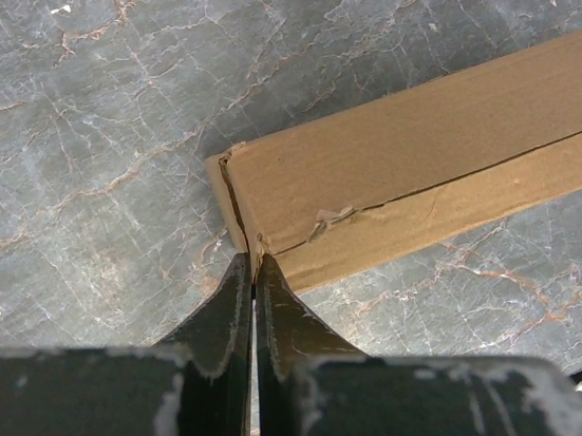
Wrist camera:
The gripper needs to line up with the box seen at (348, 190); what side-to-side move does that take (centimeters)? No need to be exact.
3 centimeters to the right.
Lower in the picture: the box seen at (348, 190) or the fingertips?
The fingertips.
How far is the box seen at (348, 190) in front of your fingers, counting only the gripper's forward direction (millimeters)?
16 millimeters.
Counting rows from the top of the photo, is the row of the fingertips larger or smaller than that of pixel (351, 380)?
Smaller.
